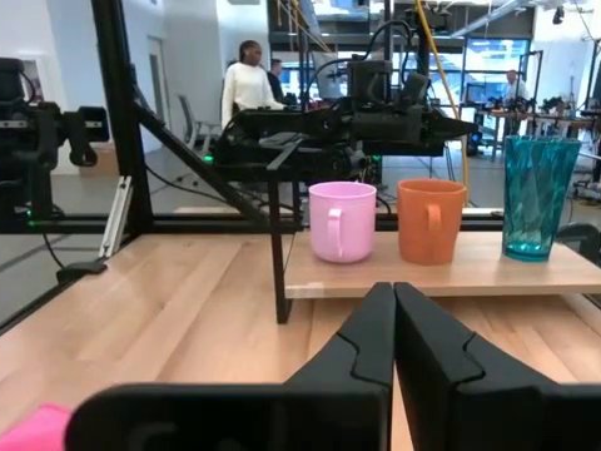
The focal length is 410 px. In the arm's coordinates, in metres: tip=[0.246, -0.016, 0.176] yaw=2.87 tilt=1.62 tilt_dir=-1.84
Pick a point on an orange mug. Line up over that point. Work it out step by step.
Orange mug: at (430, 196)
Going straight down, the gripper lands: below the picture
Error right in the picture ≈ 0.075 m
Error up in the picture ≈ 0.379 m
Picture right, in the arm's axes = (cos(yaw), sin(yaw)) = (cos(2.87), sin(2.87)) = (-0.963, 0.268)
Picture up, in the arm's axes = (-sin(yaw), cos(yaw)) = (-0.268, -0.963)
Move = error right * picture right + error up * picture up = 0.075 * (-0.963, 0.268) + 0.379 * (-0.268, -0.963) = (-0.174, -0.345) m
Target = tip + move = (0.246, -0.016) + (-0.174, -0.345) = (0.072, -0.361) m
Length of the move = sqrt((-0.174)^2 + (-0.345)^2) = 0.386 m
Lined up already (within 0.02 m)? 0.386 >= 0.02, so no
